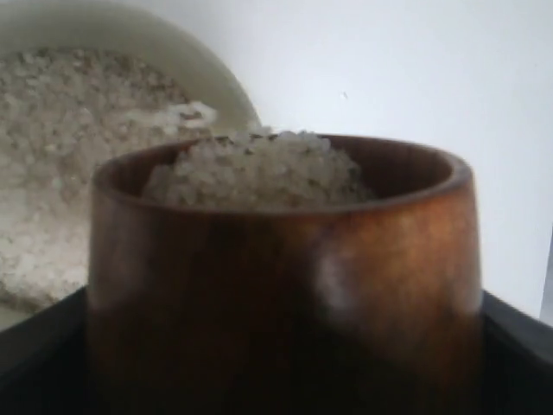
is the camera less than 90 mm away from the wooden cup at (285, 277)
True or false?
True

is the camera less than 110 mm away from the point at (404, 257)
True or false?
True

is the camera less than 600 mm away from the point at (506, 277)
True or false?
True

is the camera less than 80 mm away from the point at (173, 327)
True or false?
True

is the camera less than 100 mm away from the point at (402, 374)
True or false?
True

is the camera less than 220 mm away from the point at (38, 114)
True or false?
True

